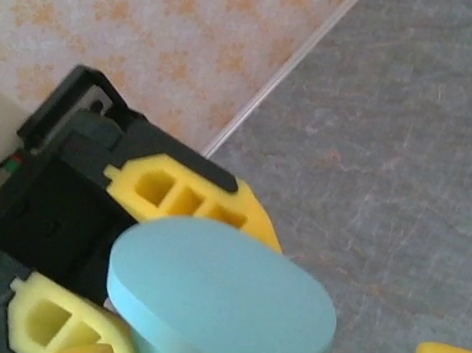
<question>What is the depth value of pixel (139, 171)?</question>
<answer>Pixel (139, 171) has a depth from the camera of 14.8 cm.</answer>
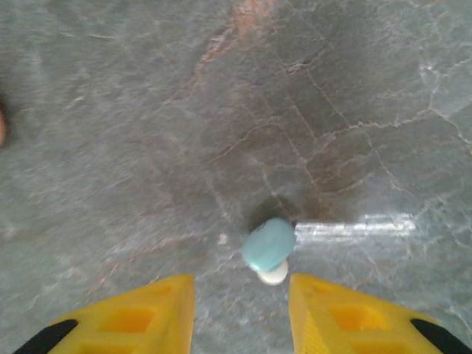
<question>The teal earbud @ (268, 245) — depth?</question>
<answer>From the lens, the teal earbud @ (268, 245) is about 10.3 cm away.</answer>
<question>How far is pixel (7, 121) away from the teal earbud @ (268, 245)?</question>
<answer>A string stretched from pixel (7, 121) to the teal earbud @ (268, 245) would measure 11.7 cm.</answer>
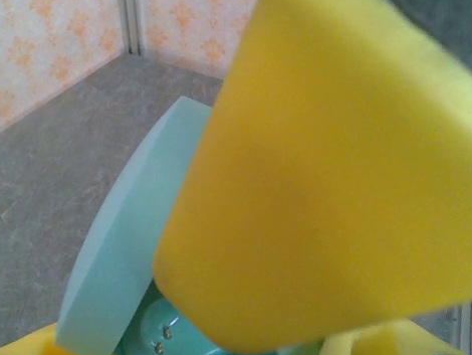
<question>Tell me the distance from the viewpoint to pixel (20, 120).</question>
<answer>From where the picture was taken, pixel (20, 120) is about 66.6 cm away.</answer>
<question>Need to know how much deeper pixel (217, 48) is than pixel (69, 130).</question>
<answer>The range offset of pixel (217, 48) beyond pixel (69, 130) is 17.4 cm.</answer>
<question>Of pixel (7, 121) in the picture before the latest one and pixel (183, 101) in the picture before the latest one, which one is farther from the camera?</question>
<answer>Comparing pixel (183, 101) in the picture before the latest one with pixel (7, 121) in the picture before the latest one, the object at greater depth is pixel (7, 121) in the picture before the latest one.</answer>
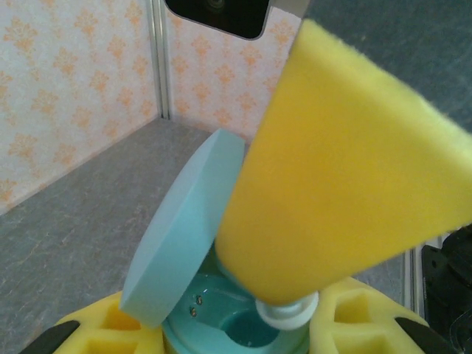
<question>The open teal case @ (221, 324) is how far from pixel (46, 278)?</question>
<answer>Taking depth into account, pixel (46, 278) and the open teal case @ (221, 324) are 49.8 cm apart.</answer>
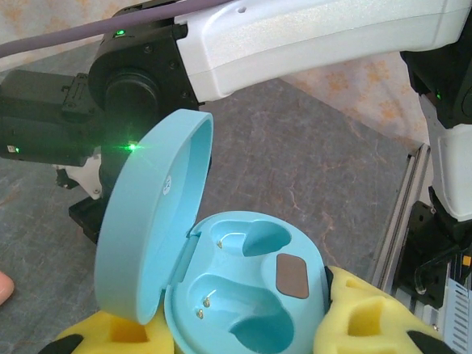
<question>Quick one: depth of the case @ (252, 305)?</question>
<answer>Along the camera's viewing axis, the case @ (252, 305) is 7.7 cm out.</answer>
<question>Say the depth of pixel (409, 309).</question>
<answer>Pixel (409, 309) lies at roughly 43.6 cm from the camera.</answer>
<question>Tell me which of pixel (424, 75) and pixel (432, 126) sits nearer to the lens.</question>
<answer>Between pixel (424, 75) and pixel (432, 126), the one more in the foreground is pixel (424, 75).</answer>
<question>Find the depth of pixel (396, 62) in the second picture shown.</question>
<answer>Pixel (396, 62) in the second picture shown lies at roughly 8.1 cm from the camera.</answer>
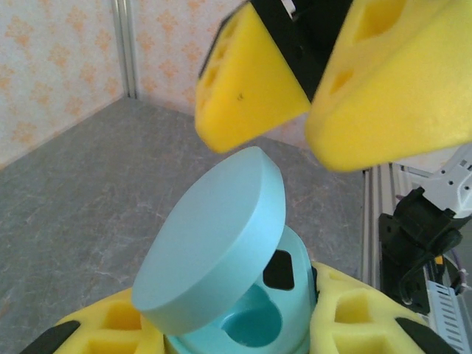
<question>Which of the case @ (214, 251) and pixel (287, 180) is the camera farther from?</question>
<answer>Of the two, the case @ (214, 251) and pixel (287, 180), the farther is pixel (287, 180).</answer>
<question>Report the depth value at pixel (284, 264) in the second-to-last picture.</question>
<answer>In camera coordinates, pixel (284, 264) in the second-to-last picture has a depth of 8.4 cm.</answer>
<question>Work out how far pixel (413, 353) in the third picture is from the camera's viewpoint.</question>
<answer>Seen from the camera, pixel (413, 353) in the third picture lies at a depth of 6.3 cm.</answer>
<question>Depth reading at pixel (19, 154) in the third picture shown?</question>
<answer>The camera sees pixel (19, 154) in the third picture shown at a depth of 59.9 cm.</answer>
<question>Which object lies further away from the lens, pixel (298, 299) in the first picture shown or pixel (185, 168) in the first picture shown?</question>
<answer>Of pixel (298, 299) in the first picture shown and pixel (185, 168) in the first picture shown, the more remote from the camera is pixel (185, 168) in the first picture shown.</answer>
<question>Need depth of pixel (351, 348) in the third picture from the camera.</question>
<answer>Pixel (351, 348) in the third picture lies at roughly 6.5 cm from the camera.</answer>
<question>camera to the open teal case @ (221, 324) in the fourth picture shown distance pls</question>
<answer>The z-distance from the camera to the open teal case @ (221, 324) in the fourth picture shown is 6.5 cm.</answer>
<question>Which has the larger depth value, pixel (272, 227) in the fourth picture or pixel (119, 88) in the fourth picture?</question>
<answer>In terms of distance to the camera, between pixel (272, 227) in the fourth picture and pixel (119, 88) in the fourth picture the larger belongs to pixel (119, 88) in the fourth picture.</answer>
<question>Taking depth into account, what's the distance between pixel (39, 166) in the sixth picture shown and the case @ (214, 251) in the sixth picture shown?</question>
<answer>Pixel (39, 166) in the sixth picture shown and the case @ (214, 251) in the sixth picture shown sit about 67.2 cm from each other.</answer>
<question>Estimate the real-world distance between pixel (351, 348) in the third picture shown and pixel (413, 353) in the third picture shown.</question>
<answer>Pixel (351, 348) in the third picture shown and pixel (413, 353) in the third picture shown sit about 0.9 cm from each other.</answer>
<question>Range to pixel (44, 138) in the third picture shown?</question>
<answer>The picture puts pixel (44, 138) in the third picture shown at a depth of 63.2 cm.</answer>
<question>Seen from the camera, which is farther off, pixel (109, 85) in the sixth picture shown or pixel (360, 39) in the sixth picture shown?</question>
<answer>When pixel (109, 85) in the sixth picture shown and pixel (360, 39) in the sixth picture shown are compared by camera distance, the farther is pixel (109, 85) in the sixth picture shown.</answer>
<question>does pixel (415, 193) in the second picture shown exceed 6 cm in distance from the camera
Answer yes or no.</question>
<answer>Yes</answer>
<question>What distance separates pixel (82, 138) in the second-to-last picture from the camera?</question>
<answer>Measured from the camera, pixel (82, 138) in the second-to-last picture is 23.6 cm away.</answer>
